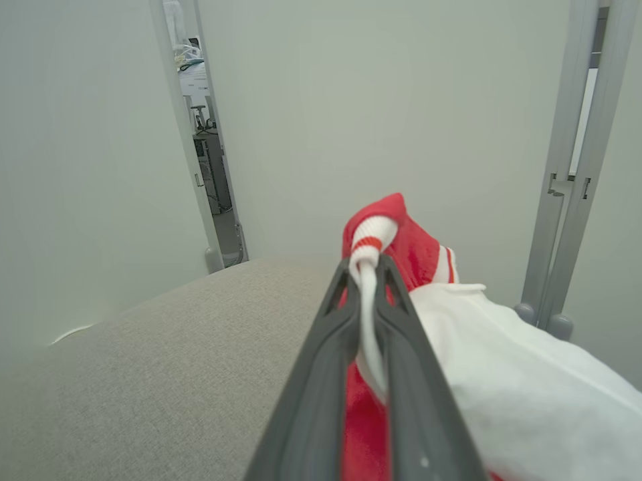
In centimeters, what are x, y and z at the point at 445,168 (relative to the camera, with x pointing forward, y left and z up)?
(64.4, -25.0, 14.5)

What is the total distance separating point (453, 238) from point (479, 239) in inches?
2.13

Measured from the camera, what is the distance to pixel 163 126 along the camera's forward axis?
2.774 ft

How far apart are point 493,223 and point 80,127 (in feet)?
2.887

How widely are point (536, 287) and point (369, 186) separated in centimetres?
41.7

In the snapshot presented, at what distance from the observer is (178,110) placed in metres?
0.859

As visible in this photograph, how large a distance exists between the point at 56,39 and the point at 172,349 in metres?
0.683

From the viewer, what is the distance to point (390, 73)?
2.160ft

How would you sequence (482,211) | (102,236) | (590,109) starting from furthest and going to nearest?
1. (102,236)
2. (482,211)
3. (590,109)

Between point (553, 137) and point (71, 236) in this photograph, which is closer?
point (553, 137)

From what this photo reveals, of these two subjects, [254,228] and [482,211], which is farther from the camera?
[254,228]

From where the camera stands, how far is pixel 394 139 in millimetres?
701

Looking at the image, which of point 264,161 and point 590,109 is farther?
point 264,161

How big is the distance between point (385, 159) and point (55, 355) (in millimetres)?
651

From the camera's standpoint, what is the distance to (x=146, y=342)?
0.431 metres

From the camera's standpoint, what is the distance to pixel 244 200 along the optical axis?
46.19 inches

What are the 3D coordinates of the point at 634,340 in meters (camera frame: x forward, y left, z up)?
(0.500, -0.532, -0.171)

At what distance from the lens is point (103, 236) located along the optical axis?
0.815 meters

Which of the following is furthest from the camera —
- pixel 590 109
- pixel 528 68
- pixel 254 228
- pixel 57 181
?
pixel 254 228

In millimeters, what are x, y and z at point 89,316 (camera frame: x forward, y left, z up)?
(828, 547, -182)

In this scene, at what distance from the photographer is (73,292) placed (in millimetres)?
799

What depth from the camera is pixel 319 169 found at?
34.72 inches

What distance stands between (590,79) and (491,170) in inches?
7.76
